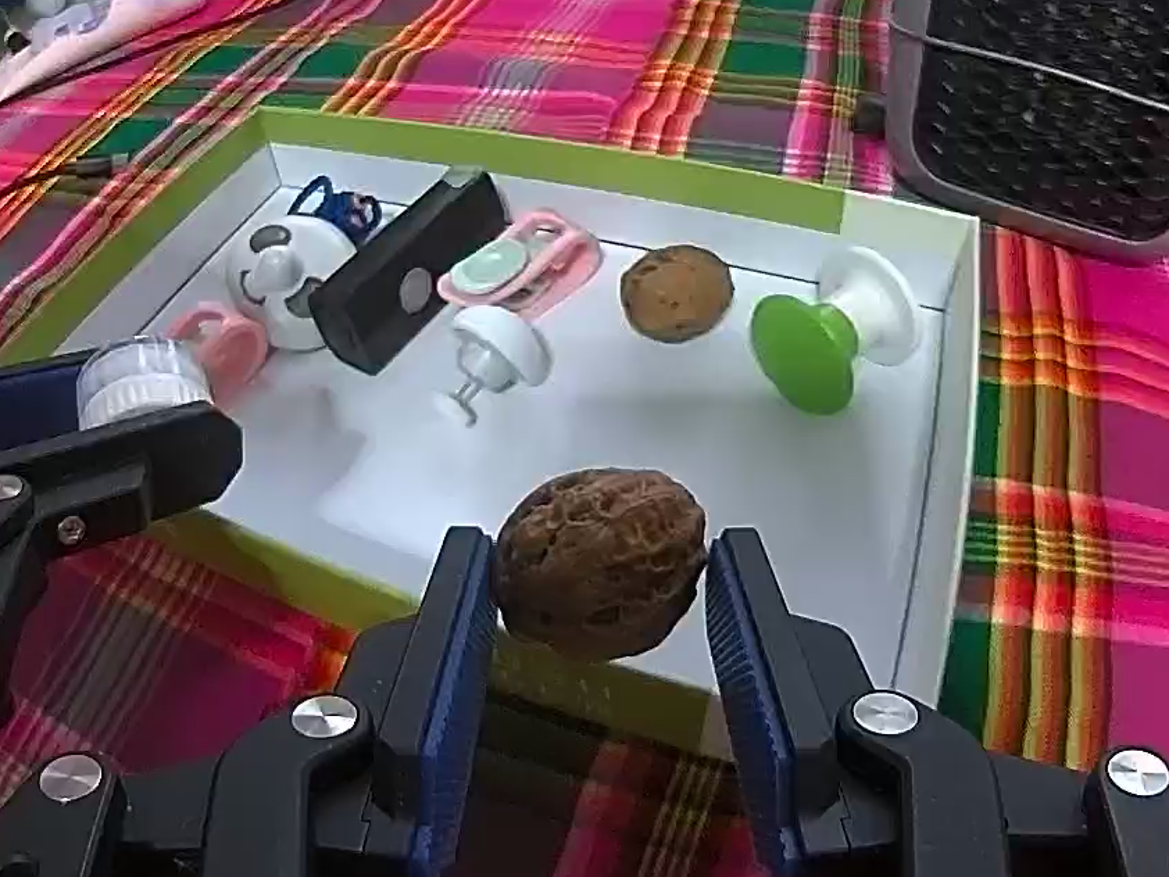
If the brown wrinkled walnut at (594, 575) marks the destination, how far should the grey fan heater at (1080, 11) travel left/right, up/down and forward/back as the camera sees it?
Answer:
13.6cm left, 12.1cm down, 9.1cm back
width of the brown wrinkled walnut at (594, 575) more than 6cm?
Answer:
no
